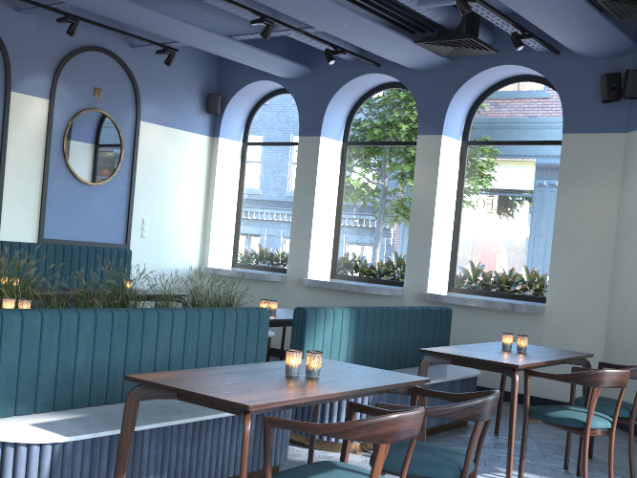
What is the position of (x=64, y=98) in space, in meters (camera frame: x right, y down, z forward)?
(-2.75, -1.52, 9.11)

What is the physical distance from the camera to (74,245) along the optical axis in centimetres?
931

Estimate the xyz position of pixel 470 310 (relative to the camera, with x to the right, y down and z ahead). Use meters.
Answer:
(1.57, 0.74, 8.85)

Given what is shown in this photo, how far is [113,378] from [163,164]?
20.7 ft

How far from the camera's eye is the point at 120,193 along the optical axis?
9842mm

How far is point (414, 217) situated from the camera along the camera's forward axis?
9.29m

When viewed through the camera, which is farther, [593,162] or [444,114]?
[444,114]

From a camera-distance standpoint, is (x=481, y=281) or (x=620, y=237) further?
(x=481, y=281)

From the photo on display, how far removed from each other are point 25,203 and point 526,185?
529 centimetres

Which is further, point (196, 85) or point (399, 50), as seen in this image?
point (196, 85)

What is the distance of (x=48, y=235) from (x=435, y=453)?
633 centimetres

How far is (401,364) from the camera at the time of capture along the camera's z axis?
22.4 ft

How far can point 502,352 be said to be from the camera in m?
5.94

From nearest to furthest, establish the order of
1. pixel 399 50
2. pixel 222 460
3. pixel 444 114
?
pixel 222 460 → pixel 399 50 → pixel 444 114

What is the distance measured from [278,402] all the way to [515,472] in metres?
2.91

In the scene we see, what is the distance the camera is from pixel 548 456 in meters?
6.21

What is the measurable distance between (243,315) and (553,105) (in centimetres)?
514

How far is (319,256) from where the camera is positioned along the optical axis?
33.6ft

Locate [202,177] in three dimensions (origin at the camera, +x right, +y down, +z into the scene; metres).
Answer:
(-1.50, -0.80, 10.96)

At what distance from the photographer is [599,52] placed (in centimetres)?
798

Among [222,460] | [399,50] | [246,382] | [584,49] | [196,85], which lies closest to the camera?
[246,382]

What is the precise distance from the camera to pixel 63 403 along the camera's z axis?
4.10 metres

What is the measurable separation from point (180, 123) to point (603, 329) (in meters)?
5.55
